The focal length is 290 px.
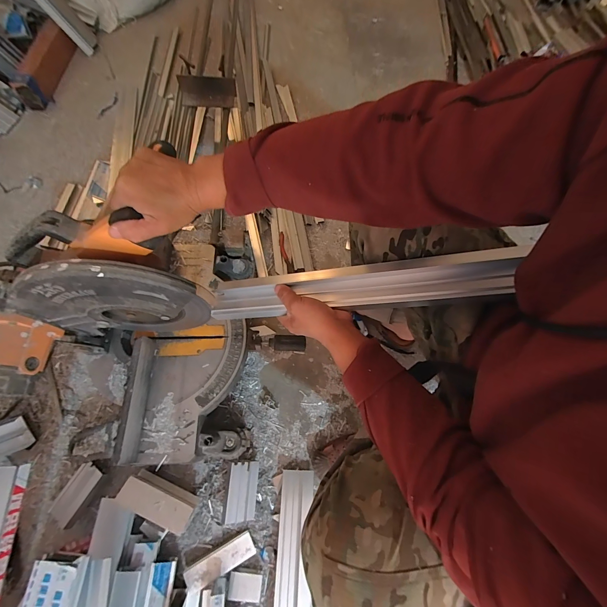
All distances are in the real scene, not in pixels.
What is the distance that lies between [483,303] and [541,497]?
241mm

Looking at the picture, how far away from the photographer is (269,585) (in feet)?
1.929

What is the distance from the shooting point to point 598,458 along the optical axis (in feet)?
0.533

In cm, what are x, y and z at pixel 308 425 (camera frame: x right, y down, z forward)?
(1.1, 29.9, 70.2)

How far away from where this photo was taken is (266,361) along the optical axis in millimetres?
755

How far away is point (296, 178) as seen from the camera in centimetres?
29.8

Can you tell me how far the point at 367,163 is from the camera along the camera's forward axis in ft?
0.865

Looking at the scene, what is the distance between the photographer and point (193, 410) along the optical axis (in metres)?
0.571

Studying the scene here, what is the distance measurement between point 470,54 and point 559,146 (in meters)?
1.594

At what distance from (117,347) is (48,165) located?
79.0 cm

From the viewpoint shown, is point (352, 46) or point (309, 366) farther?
point (352, 46)

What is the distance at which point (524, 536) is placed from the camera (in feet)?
0.622

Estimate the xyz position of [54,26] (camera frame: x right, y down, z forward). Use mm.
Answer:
(-942, -1049, 1086)

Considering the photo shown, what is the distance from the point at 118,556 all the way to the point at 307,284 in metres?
0.628

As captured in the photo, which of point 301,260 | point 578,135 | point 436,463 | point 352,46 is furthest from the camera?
point 352,46

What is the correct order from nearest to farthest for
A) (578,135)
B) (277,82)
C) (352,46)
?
(578,135) → (277,82) → (352,46)

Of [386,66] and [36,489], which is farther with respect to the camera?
[386,66]

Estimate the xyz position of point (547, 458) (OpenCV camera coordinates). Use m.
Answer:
(0.161, 0.102, 0.189)

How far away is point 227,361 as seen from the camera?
0.614 meters

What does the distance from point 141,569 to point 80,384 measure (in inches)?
16.30

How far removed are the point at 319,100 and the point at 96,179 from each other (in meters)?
0.878

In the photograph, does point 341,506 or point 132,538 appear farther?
point 132,538

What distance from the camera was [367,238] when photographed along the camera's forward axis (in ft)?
1.310
